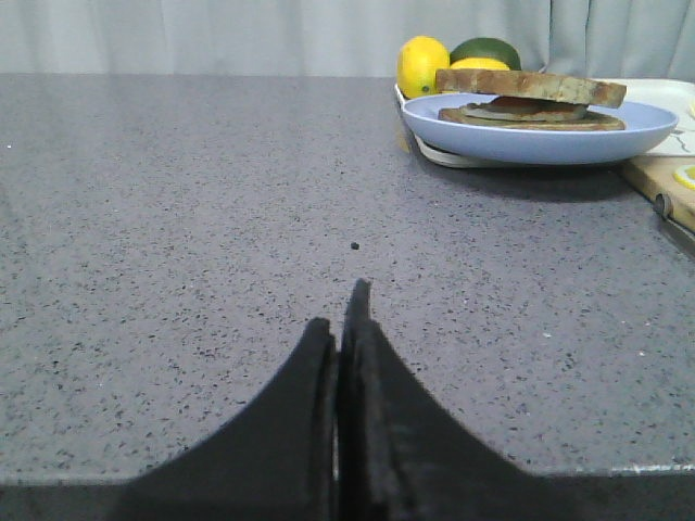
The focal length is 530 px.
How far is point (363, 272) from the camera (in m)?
0.315
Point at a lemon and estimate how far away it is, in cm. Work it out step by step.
Location: (424, 54)
Endpoints: (397, 67), (446, 67)
Span in the image = 446 - 397 = 49 px
Actual span ≈ 5.9 cm
Distance = focal length × actual span / span in the image = 530 × 5.9 / 49 = 63.8 cm
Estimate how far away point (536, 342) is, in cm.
26.3
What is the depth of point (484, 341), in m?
0.262
